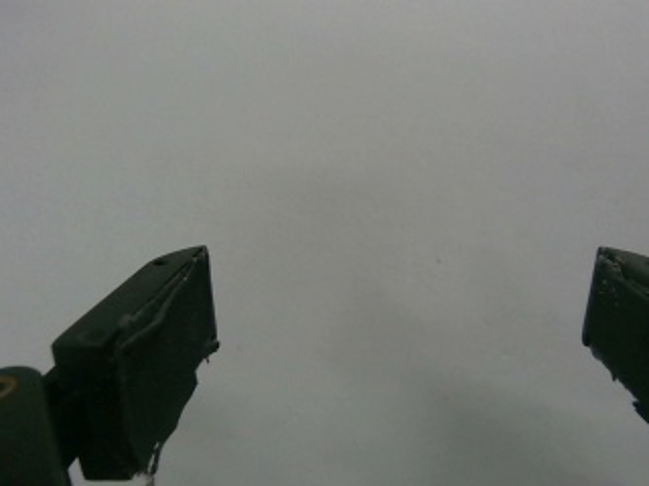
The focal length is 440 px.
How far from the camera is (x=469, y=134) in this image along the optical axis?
0.19 metres

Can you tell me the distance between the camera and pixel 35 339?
0.490 ft

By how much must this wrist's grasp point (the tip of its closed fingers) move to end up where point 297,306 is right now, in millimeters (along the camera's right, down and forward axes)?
(-27, 15, 40)

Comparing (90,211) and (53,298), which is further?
(90,211)

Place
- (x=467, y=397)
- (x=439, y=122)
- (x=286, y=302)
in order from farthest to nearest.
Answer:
(x=439, y=122)
(x=286, y=302)
(x=467, y=397)

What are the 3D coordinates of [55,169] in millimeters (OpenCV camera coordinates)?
(-112, -31, 193)

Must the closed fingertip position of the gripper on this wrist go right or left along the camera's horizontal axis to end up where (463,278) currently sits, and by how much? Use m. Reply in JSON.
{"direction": "right", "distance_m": 0.032}

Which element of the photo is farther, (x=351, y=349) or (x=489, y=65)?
(x=489, y=65)

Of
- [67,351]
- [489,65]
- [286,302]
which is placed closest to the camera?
[67,351]

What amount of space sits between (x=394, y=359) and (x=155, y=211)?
108mm

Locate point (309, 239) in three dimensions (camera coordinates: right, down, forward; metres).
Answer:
(-0.005, -0.001, 0.166)

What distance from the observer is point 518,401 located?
0.425 feet

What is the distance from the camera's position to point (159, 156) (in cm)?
19.4

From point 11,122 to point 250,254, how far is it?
0.450 feet

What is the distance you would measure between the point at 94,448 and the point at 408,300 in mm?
105

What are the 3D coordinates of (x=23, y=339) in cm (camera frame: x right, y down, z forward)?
(-9.7, 3.1, 15.0)

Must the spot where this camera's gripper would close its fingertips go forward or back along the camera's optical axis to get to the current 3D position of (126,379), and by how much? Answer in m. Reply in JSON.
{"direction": "back", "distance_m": 0.046}

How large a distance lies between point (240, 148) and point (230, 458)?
0.403 feet

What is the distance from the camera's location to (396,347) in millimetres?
141

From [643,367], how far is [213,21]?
10.29 inches

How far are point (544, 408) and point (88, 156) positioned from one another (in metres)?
0.20

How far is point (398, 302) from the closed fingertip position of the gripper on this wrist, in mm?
42

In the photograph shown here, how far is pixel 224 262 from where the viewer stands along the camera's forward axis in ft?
0.53

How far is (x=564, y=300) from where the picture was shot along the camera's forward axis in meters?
0.15

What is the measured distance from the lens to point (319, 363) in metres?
0.14

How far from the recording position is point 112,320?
0.07m
